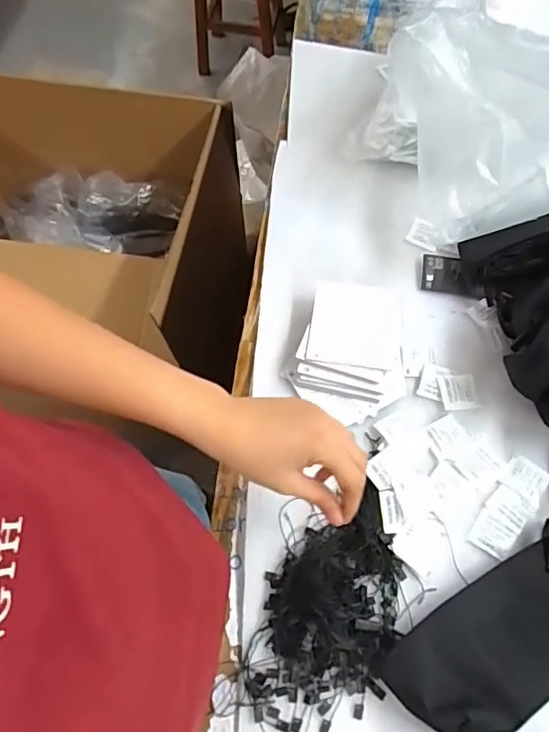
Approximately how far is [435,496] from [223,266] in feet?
3.49

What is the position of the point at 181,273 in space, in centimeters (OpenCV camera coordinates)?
(-24.5, -24.9, 150.0)

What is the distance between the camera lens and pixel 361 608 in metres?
0.48

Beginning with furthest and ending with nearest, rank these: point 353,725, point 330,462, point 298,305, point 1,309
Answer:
point 298,305 → point 353,725 → point 330,462 → point 1,309

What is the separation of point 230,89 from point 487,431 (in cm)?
115.2

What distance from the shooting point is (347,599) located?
1.535ft

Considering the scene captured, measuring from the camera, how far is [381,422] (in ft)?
1.84

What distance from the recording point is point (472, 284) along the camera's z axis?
64.9 cm

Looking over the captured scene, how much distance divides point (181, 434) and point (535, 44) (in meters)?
0.55

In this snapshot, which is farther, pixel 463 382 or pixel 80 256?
pixel 80 256

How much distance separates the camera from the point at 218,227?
1390 millimetres

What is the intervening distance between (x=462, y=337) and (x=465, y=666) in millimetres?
335

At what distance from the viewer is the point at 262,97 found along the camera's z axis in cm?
138.3

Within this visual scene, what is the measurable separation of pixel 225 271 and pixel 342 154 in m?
0.75

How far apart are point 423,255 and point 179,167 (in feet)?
2.50

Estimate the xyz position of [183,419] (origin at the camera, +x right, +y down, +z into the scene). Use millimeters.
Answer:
(-62, 36, 387)

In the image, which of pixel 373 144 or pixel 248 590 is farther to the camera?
pixel 373 144

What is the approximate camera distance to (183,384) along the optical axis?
393mm

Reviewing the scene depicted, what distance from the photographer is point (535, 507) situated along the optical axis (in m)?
0.52

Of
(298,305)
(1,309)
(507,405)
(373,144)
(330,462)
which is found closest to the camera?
(1,309)

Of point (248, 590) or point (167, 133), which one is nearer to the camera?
point (248, 590)

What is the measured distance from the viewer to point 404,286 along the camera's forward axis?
647mm

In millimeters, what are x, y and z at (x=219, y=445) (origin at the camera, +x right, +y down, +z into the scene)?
(-38, 56, 395)
